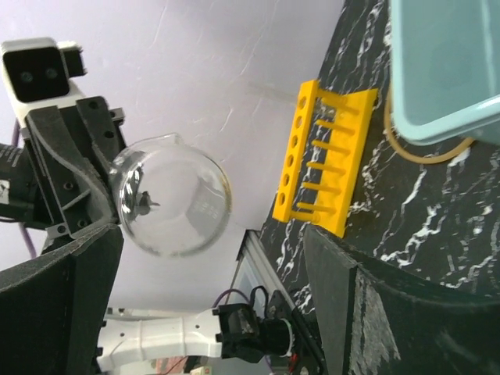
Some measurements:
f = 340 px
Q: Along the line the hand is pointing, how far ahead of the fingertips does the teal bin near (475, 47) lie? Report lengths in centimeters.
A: 22.4 cm
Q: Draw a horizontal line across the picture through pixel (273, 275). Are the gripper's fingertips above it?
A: yes
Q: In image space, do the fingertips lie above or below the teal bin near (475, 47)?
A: below
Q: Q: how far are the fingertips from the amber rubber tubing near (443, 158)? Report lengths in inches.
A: 13.9 in
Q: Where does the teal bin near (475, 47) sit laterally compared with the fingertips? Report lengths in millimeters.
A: right 246 mm
